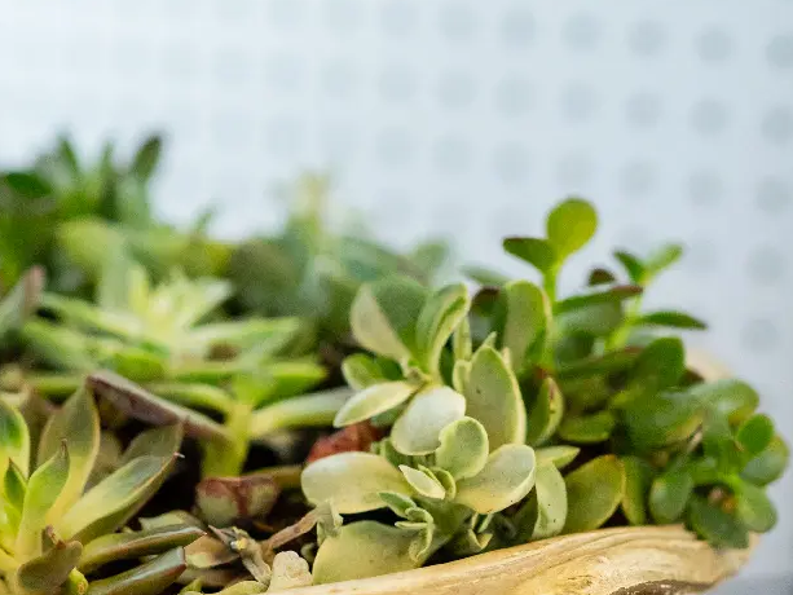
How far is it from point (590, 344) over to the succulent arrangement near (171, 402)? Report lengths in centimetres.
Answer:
10 centimeters
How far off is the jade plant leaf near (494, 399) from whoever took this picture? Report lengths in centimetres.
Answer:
44 centimeters
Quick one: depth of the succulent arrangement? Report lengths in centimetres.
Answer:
48 centimeters
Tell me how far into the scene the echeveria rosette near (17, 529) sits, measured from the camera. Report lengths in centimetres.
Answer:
43 centimeters
